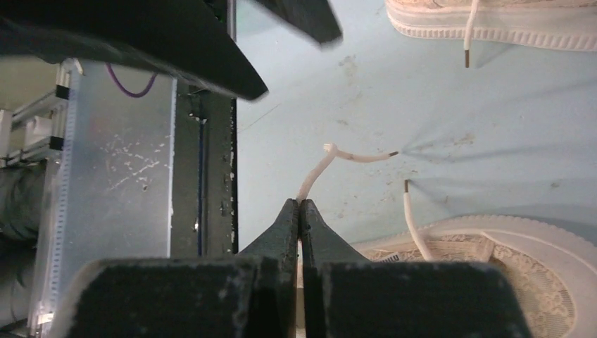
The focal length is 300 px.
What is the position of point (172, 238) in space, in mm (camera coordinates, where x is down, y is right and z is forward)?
(100, -186, 438)

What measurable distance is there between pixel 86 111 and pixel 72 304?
759 mm

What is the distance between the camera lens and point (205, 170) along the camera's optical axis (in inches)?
16.77

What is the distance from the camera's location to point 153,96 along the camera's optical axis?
1.706ft

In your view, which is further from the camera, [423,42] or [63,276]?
[63,276]

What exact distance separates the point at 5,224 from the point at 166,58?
96.5 cm

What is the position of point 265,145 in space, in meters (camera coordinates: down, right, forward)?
(-0.030, -0.044, 0.381)

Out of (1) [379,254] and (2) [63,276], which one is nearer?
(1) [379,254]

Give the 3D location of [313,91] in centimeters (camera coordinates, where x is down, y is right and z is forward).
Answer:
(-9.1, 1.5, 35.6)

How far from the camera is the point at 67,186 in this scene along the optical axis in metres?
0.636

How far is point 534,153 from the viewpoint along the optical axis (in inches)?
9.43

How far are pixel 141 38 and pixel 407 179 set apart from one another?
242 millimetres

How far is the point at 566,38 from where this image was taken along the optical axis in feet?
0.746

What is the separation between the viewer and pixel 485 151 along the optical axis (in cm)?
25.7

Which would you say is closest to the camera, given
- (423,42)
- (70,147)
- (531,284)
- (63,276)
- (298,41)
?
(531,284)

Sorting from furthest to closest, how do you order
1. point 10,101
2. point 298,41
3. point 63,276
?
point 10,101 > point 63,276 > point 298,41

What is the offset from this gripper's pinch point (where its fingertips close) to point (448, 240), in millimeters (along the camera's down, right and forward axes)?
(34, 108, 71)

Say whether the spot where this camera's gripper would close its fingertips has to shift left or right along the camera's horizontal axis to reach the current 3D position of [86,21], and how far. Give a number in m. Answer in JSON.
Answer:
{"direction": "left", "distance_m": 0.081}

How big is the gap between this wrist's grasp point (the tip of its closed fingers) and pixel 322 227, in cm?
4.5

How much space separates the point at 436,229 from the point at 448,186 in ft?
0.189

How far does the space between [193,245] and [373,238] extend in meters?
0.251

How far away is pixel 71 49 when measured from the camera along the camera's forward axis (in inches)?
4.58

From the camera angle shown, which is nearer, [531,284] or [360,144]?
[531,284]

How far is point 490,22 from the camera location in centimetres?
24.3

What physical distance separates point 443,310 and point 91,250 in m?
0.668

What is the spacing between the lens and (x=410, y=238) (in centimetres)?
23.2

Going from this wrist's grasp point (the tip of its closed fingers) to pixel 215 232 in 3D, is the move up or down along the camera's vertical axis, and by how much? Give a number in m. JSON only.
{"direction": "down", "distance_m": 0.066}
